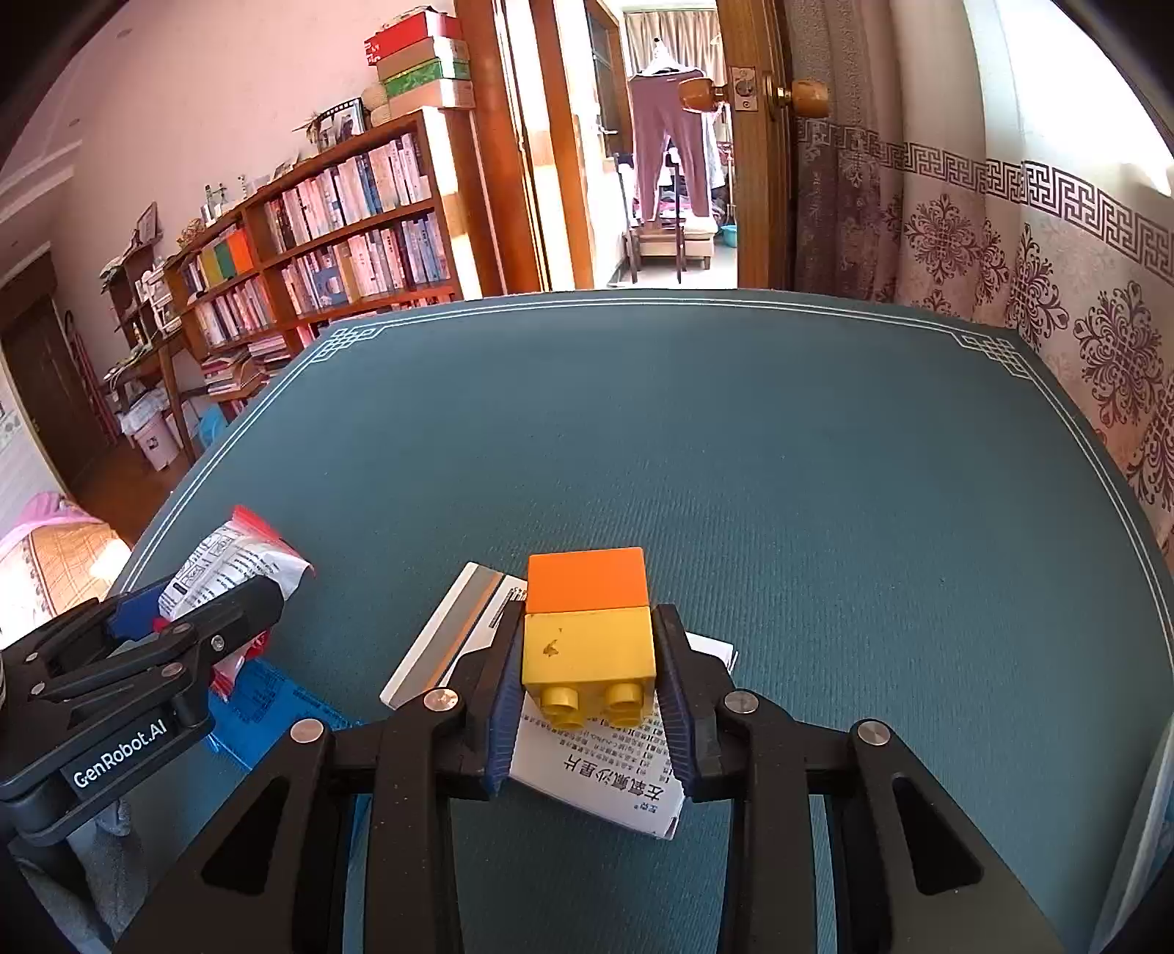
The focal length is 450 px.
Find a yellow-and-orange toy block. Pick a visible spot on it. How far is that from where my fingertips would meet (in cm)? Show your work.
Where the fingertips would meet: pixel (591, 622), depth ≈ 12.9 cm
Yellow-and-orange toy block: pixel (588, 660), depth ≈ 10.1 cm
Forward = object depth - fingertip depth = 10.1 - 12.9 = -2.8 cm
Right of the fingertips ≈ -0.1 cm
Down from the fingertips ≈ 0.2 cm
Total distance = √(forward² + right² + down²) = √((-2.8)² + (-0.1)² + 0.2²) = 2.8 cm
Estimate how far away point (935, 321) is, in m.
0.301
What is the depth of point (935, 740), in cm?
10.5
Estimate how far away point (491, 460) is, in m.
0.238
